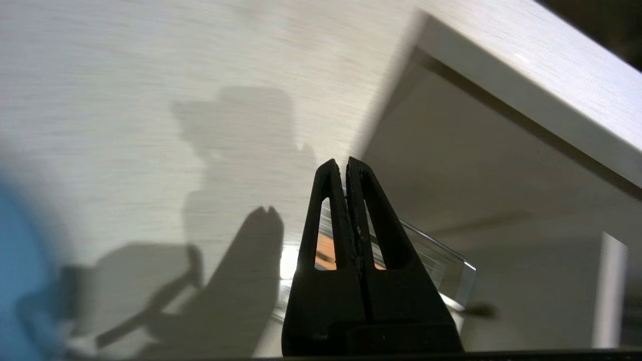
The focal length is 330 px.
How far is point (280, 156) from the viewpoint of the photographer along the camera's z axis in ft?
0.743

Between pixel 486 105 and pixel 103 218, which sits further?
pixel 486 105

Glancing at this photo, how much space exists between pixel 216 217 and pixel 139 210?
44mm

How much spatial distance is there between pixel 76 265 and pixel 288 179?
0.425 ft

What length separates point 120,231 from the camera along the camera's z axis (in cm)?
18.7

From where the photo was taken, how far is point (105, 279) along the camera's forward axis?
179 mm

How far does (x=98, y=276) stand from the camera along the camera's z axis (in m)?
0.178

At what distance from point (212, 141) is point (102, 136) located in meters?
0.065

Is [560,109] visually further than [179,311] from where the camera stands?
Yes

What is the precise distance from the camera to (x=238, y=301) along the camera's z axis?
0.194 m

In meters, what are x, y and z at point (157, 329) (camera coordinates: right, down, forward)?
(-0.091, 0.080, 0.179)

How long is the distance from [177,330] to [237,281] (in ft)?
0.135

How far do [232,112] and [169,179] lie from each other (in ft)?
0.205

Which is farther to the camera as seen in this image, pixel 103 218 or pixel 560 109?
pixel 560 109

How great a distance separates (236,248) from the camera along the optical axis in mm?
201

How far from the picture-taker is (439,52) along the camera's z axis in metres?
0.366

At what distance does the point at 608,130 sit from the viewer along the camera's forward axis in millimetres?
380

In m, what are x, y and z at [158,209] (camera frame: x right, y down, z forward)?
(-0.098, 0.015, 0.196)

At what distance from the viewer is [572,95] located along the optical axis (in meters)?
0.385

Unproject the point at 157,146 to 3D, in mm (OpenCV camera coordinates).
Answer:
(-104, -24, 206)

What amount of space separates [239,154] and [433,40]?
27.0 centimetres
